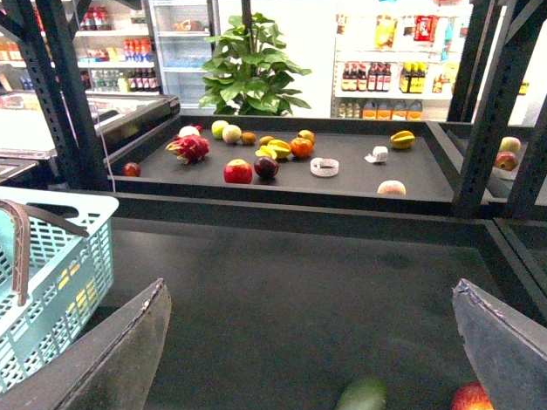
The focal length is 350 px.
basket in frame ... 1.
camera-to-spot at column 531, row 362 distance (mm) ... 71
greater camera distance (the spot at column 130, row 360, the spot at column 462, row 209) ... spot at column 462, row 209
